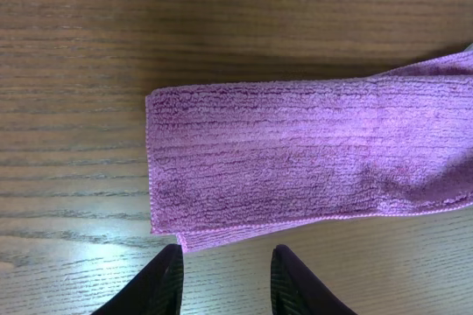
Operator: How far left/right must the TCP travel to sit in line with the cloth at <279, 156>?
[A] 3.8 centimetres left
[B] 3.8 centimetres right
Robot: B
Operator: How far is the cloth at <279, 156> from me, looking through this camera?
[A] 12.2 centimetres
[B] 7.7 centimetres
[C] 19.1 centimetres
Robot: C
